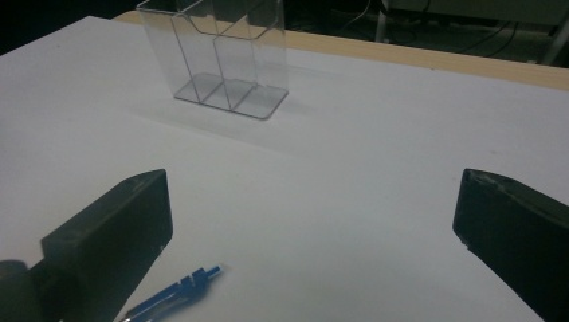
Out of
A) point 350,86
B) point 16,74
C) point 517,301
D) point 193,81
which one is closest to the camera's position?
point 517,301

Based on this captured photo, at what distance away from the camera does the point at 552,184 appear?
8.91 inches

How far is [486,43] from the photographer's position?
157.3 cm

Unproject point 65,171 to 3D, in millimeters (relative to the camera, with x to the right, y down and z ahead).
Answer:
(-205, 10, 271)

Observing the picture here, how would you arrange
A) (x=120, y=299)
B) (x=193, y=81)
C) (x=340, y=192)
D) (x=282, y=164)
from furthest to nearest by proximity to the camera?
(x=193, y=81), (x=282, y=164), (x=340, y=192), (x=120, y=299)

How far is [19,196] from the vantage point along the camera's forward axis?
253 millimetres

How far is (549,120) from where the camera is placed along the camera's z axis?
0.899 ft

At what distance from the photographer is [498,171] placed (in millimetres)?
238

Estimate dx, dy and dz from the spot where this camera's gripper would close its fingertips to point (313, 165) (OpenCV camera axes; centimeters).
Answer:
(1.7, -0.2, 14.3)

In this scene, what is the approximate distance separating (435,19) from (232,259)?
198.5 cm

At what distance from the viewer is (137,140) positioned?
293 mm

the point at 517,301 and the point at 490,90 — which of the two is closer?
the point at 517,301

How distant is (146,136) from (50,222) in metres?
0.11

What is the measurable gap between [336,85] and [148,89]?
228 millimetres

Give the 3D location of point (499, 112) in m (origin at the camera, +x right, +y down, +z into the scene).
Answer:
(0.214, -0.048, 0.286)

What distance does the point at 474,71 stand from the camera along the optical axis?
37.2 centimetres

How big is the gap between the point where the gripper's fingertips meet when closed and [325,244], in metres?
0.11

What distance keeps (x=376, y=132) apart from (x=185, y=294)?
0.689 ft

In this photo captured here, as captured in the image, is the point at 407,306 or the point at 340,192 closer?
the point at 407,306

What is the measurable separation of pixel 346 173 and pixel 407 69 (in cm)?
18.3

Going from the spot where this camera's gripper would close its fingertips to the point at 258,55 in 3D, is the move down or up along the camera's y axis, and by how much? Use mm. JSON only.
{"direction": "up", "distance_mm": 96}

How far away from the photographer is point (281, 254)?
0.661ft

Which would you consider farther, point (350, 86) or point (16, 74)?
point (16, 74)

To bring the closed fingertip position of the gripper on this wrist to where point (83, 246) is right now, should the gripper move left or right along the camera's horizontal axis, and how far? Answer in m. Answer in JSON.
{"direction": "left", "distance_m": 0.047}

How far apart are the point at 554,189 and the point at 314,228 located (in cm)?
18.8

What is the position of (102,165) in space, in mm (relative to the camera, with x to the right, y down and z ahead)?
(-170, 5, 272)

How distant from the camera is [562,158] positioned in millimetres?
242
